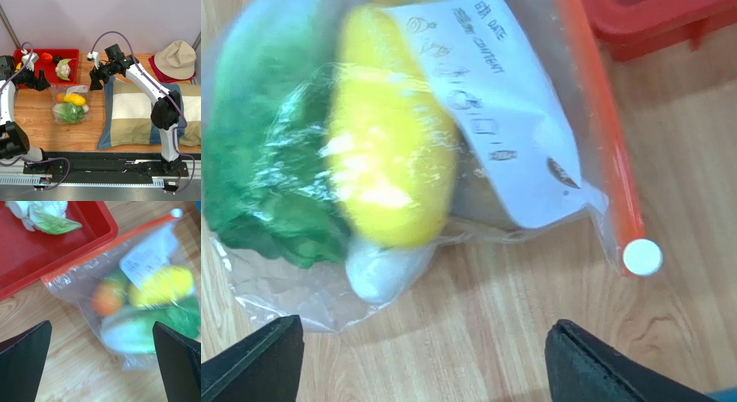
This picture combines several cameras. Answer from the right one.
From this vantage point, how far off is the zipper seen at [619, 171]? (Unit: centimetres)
23.6
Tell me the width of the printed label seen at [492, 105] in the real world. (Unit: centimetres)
4.5
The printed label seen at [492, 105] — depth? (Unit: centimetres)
23.6
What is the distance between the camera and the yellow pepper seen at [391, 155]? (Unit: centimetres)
24.9
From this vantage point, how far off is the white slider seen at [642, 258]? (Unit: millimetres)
223
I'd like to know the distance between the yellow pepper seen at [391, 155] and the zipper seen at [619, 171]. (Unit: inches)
4.0
